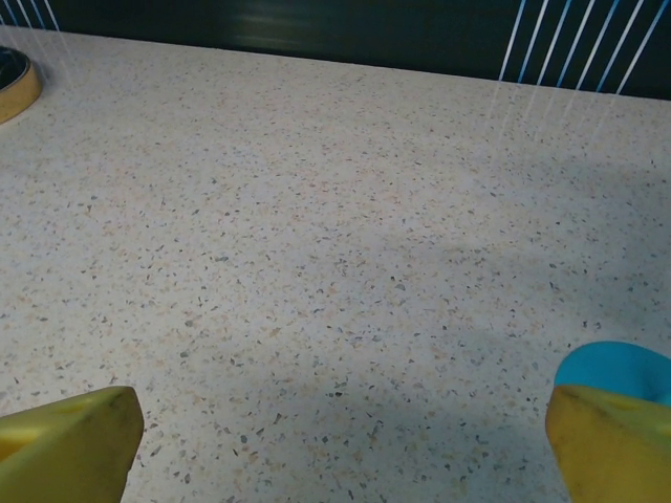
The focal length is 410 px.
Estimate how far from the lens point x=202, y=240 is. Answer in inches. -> 9.6
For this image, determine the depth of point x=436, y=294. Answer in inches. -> 8.6
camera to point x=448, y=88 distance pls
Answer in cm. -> 38.7
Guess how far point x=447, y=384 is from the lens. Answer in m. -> 0.185
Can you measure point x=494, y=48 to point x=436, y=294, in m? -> 0.299
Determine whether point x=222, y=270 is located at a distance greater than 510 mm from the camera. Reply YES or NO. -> NO
